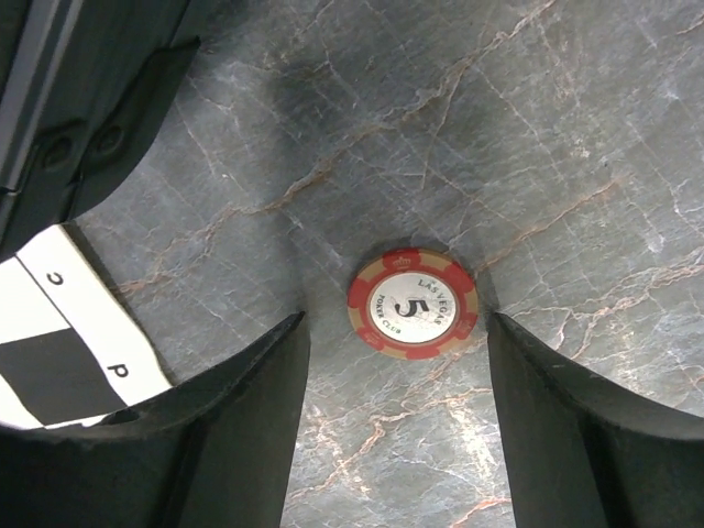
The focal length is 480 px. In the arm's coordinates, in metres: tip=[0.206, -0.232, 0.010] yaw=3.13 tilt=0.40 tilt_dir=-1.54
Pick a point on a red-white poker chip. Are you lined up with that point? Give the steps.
Red-white poker chip: at (411, 292)
Spot straight below the gripper: (398, 325)
Offset right in the picture ≈ 0.005 m
Offset up in the picture ≈ 0.013 m
Picture right, in the arm's axes = (cos(yaw), sin(yaw)) = (cos(3.13), sin(3.13)) = (-1.000, 0.012)
Picture up, in the arm's axes = (-sin(yaw), cos(yaw)) = (-0.012, -1.000)
Move = offset right · picture right + offset up · picture up = 0.005 · (-1.000, 0.012) + 0.013 · (-0.012, -1.000) = (-0.005, -0.013) m
New position = tip + move = (0.206, -0.232) + (-0.005, -0.013) = (0.201, -0.245) m
Distance to move = √((-0.005)² + (-0.013)²) = 0.014 m
Lined up (within 0.02 m)? 0.014 < 0.02, so yes
